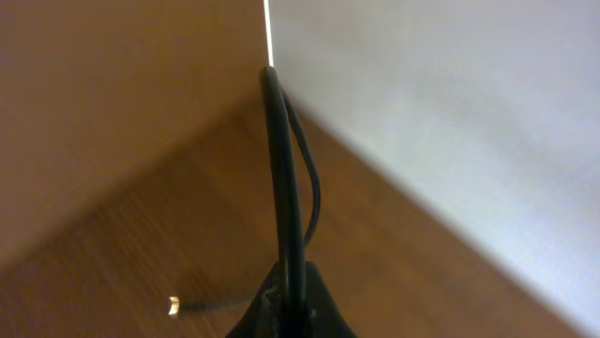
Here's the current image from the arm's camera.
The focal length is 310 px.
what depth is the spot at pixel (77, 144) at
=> 10 in
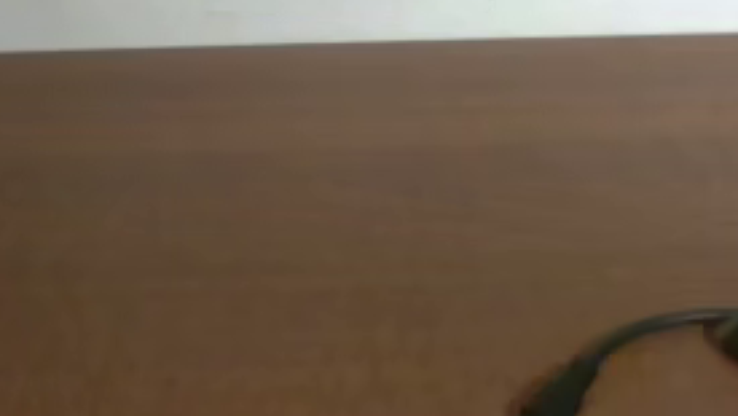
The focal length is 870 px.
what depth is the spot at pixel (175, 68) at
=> 23 in
